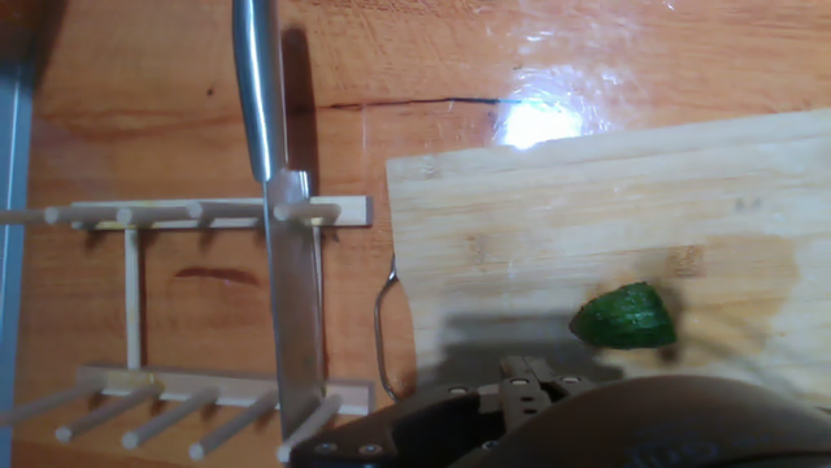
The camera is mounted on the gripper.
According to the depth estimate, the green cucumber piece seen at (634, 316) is 328 mm from the camera.
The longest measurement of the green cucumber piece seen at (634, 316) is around 56 mm.
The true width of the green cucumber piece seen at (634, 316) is 33 mm.
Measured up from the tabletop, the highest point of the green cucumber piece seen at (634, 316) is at 55 mm.
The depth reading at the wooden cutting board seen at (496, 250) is 372 mm.
